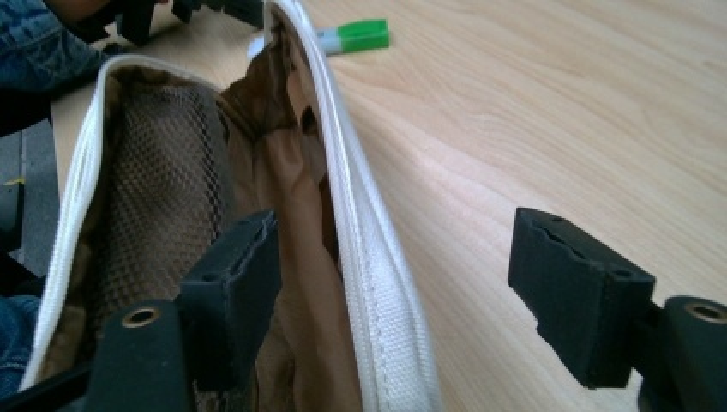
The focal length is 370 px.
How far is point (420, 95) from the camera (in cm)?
26.9
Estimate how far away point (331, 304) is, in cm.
18.2
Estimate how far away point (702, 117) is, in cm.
22.0
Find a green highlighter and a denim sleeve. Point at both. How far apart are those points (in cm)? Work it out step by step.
Green highlighter: pixel (359, 36), depth ≈ 30.2 cm
Denim sleeve: pixel (47, 57), depth ≈ 31.3 cm
Gap in the image plane ≈ 26.4 cm
Depth gap = 31.3 - 30.2 = 1.1 cm
Total distance = sqrt(gap in the image plane^2 + depth gap^2) = sqrt(26.4^2 + 1.1^2) = 26.4 cm
